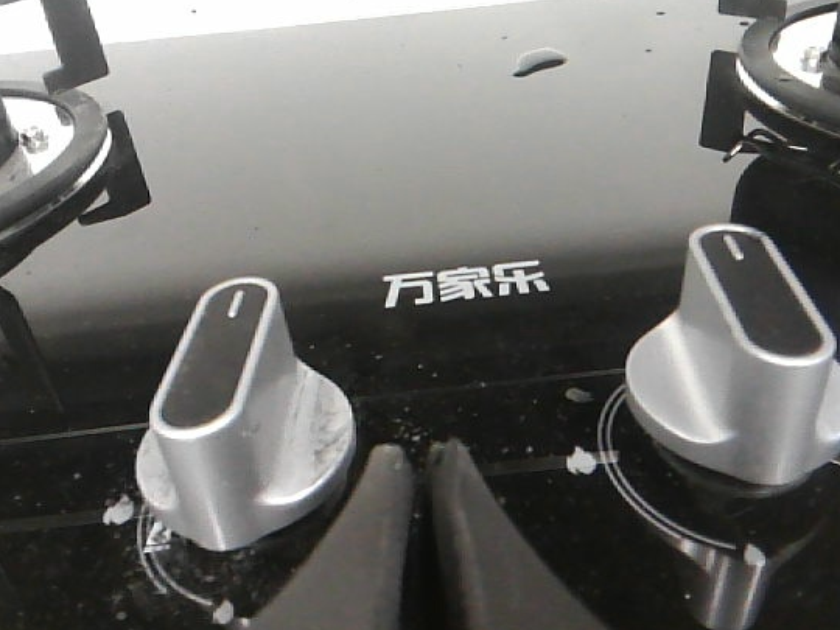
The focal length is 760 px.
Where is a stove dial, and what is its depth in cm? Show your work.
Position in the image: (739, 388)
Edge pixels: (703, 465), (798, 282)
Apparent span = sqrt((798 - 703)**2 + (465 - 282)**2) = 206 px
Physical span ~ 4.0 cm
Distance from the camera = focal length * physical span / apparent span = 760 * 4.0 / 206 = 14.8 cm
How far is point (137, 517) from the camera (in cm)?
16.7
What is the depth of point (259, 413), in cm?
14.3
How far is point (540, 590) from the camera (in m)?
0.07
